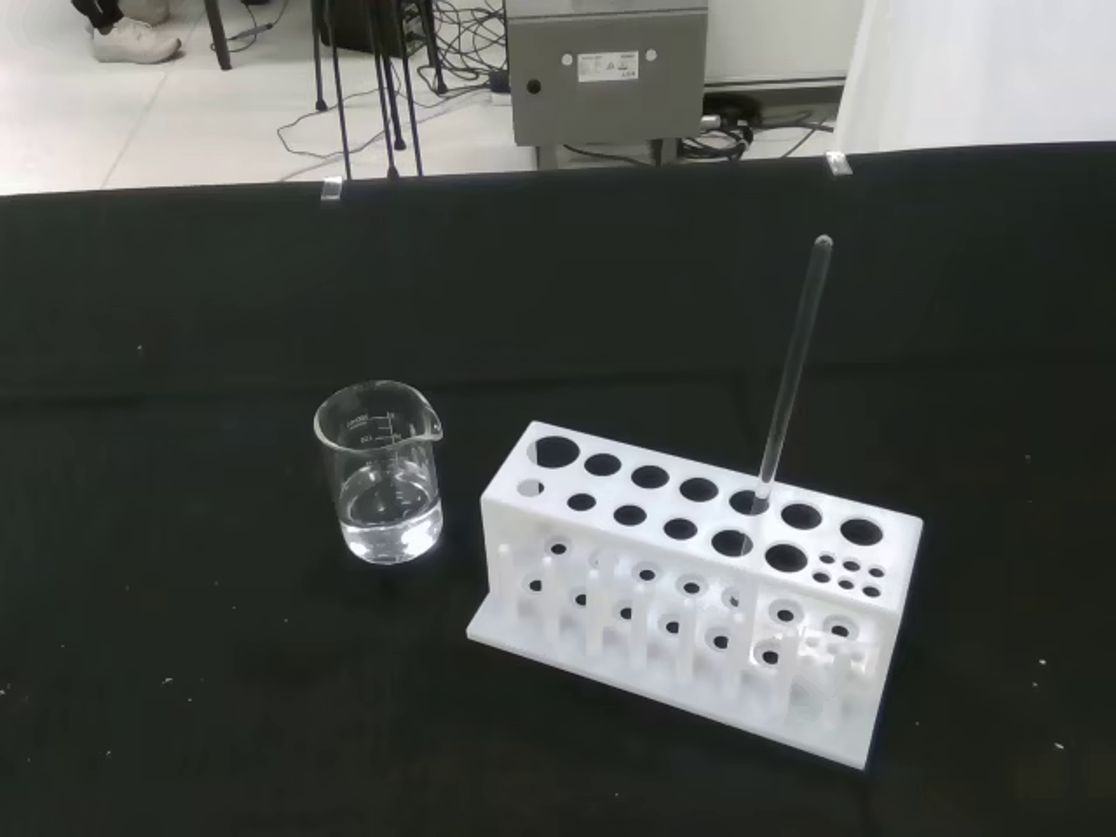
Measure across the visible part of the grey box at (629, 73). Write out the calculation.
Actual span ~ 44.5 cm
Edges: (511, 73), (703, 73)
Apparent span = 703 - 511 = 192 px
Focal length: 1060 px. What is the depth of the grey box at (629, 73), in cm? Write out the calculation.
Depth = focal length * actual span / apparent span = 1060 * 44.5 / 192 = 245.7 cm
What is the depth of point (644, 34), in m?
2.418
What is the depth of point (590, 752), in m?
0.567
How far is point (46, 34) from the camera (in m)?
3.432
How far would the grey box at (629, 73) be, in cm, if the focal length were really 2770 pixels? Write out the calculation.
Depth = focal length * actual span / apparent span = 2770 * 44.5 / 192 = 642.0 cm
